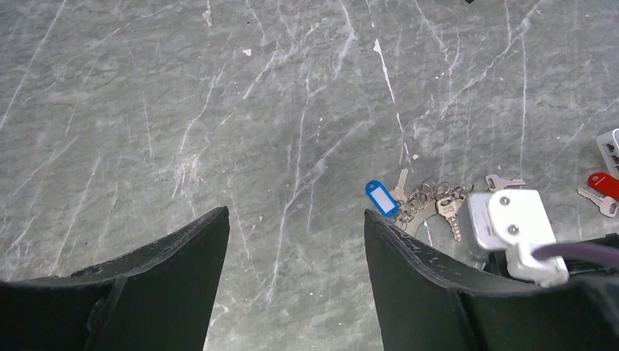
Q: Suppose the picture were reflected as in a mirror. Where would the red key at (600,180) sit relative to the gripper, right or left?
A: left
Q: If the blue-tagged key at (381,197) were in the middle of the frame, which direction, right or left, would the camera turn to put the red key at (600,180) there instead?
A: right
